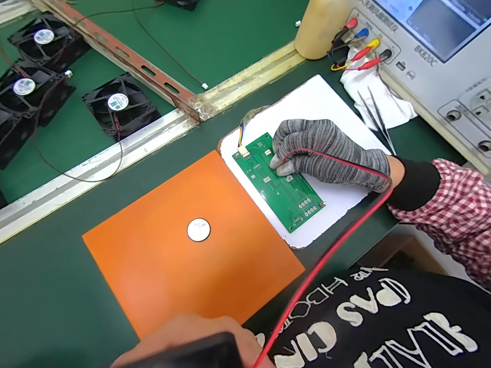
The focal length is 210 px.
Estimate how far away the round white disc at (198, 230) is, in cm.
27.1
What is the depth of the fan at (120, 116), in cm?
32.1
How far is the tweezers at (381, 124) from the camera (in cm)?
33.1
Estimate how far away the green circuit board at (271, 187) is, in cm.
29.6
